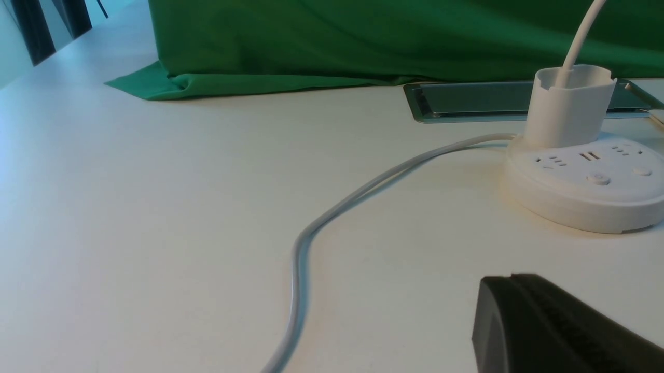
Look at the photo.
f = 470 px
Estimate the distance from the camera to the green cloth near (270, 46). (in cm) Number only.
57.1
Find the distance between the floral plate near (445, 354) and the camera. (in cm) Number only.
Floral plate not found
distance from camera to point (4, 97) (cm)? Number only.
60.8
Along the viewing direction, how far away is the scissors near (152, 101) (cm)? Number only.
No scissors in this image
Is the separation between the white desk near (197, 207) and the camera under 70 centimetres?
Yes
